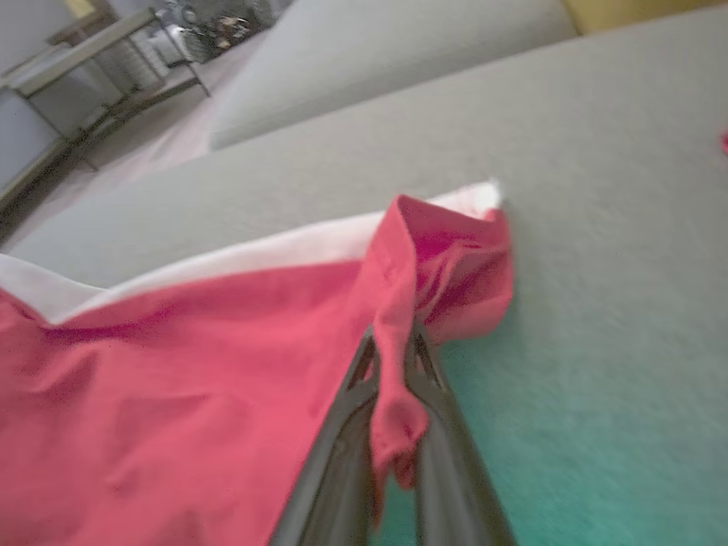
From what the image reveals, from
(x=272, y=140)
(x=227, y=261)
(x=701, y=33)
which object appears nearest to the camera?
(x=227, y=261)

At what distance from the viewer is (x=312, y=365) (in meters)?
0.149

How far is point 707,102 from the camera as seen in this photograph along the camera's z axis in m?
0.177

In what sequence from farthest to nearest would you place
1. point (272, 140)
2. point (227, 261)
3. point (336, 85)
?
1. point (336, 85)
2. point (272, 140)
3. point (227, 261)

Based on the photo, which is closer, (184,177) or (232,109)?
(184,177)

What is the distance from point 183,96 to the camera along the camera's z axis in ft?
8.035

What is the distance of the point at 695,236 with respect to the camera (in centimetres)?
13.2

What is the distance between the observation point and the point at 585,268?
0.141 m

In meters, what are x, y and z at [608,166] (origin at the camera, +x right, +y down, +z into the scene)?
(0.115, -0.051, 0.171)

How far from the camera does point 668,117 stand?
0.588 ft

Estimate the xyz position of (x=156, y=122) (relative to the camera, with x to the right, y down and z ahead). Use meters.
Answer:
(-1.180, -0.856, 2.269)

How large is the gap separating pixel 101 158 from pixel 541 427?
2667mm

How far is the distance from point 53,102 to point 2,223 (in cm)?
73.0

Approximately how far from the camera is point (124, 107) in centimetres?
269.4

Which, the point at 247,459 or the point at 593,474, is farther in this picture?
the point at 247,459

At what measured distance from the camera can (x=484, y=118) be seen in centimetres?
24.2

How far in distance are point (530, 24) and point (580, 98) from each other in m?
0.320

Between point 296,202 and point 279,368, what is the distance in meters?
0.134

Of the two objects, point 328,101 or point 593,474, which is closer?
point 593,474

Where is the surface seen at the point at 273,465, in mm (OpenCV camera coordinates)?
(-31, 66, 124)

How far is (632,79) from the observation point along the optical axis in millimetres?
215

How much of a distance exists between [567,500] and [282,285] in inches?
5.37

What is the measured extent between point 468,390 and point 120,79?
131.07 inches
